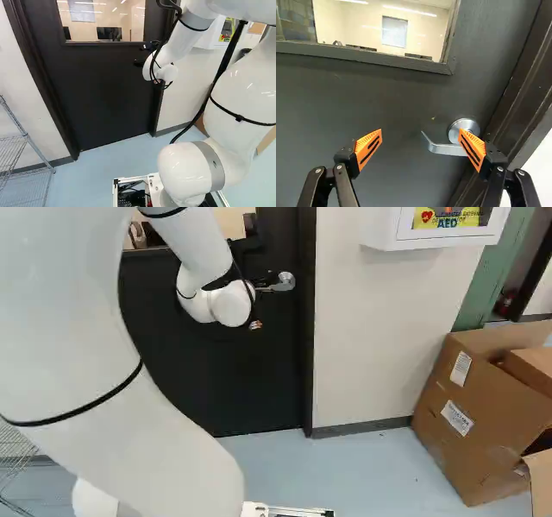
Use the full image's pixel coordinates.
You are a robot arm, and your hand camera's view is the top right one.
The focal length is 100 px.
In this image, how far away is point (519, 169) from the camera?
103mm

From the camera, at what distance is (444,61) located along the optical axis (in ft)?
0.697

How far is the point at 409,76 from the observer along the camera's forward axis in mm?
228

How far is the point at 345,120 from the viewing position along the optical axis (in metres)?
0.266

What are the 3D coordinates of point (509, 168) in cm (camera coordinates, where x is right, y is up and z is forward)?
(20.9, -13.7, 22.8)

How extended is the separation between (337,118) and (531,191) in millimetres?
355

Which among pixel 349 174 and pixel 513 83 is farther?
pixel 513 83

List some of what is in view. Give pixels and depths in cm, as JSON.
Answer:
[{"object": "closed door", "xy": [362, 103], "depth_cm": 25.0}, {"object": "lever handle", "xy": [446, 149], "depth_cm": 22.3}]

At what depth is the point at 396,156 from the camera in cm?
32.4

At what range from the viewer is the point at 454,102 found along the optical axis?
0.835 ft

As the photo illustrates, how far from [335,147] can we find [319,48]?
0.852 ft

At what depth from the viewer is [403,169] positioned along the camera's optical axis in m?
0.349

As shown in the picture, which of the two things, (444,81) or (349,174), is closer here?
(349,174)

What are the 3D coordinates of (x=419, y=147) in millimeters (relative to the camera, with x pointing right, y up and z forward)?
(5, -118, 310)

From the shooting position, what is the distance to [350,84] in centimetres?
23.0

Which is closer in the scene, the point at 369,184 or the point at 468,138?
the point at 468,138

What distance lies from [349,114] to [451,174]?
384 mm

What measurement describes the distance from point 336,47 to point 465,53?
25.6 centimetres
